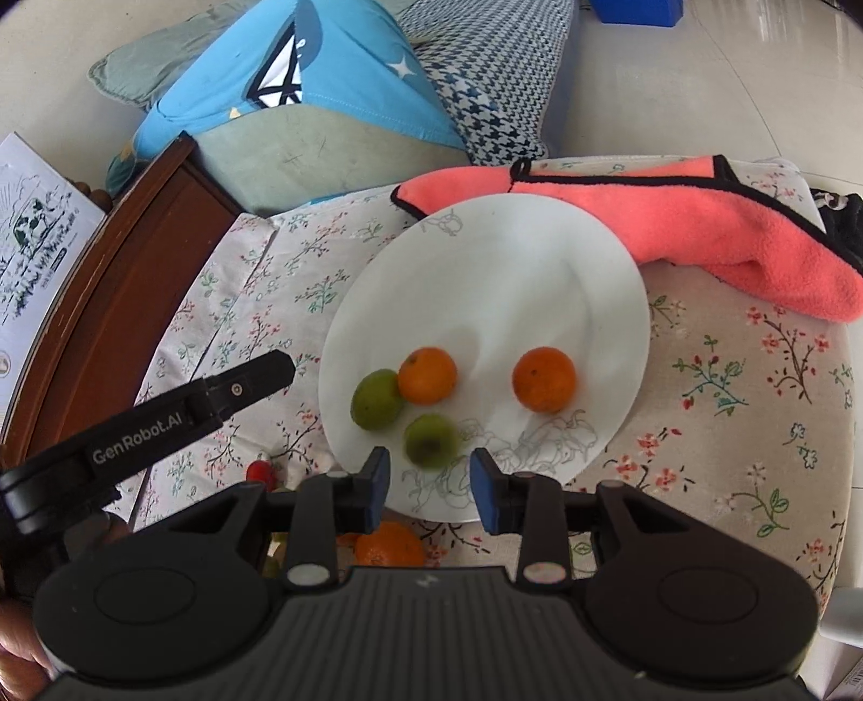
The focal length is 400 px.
Question: If the robot kept only the left half of the image, would the small red fruit at pixel 260,471 still be visible?
Answer: yes

Question: Would a person facing the camera see the green fruit at pixel 432,441 to the right of the small red fruit at pixel 260,471?
Answer: no

